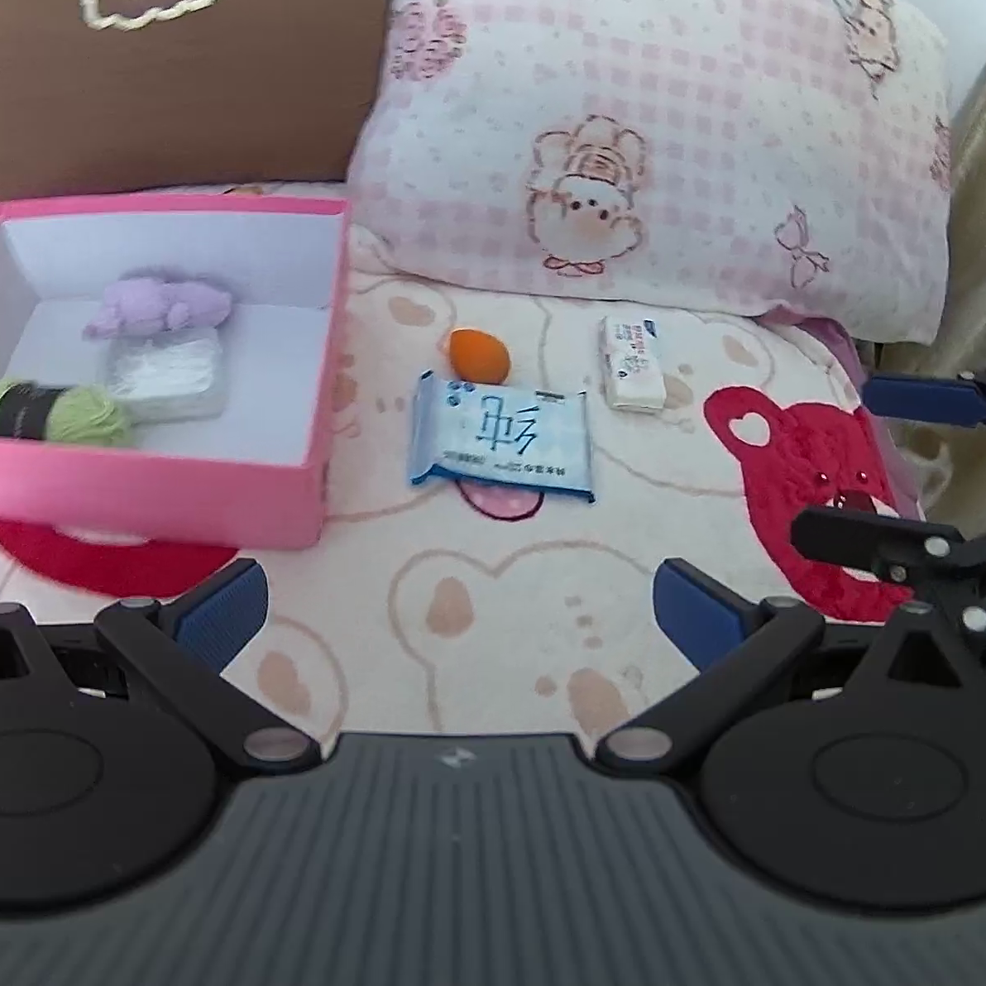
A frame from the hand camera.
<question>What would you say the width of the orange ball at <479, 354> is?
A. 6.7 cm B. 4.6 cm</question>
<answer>B</answer>
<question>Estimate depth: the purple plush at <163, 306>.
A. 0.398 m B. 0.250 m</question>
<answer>A</answer>
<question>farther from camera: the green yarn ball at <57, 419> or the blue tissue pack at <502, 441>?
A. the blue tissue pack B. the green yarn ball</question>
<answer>A</answer>
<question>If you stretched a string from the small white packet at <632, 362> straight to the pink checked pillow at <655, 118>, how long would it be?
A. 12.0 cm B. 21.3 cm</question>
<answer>B</answer>
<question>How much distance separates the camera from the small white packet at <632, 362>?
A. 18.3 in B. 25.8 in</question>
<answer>A</answer>
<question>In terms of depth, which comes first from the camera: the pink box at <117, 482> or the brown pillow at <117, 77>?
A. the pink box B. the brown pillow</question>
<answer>A</answer>
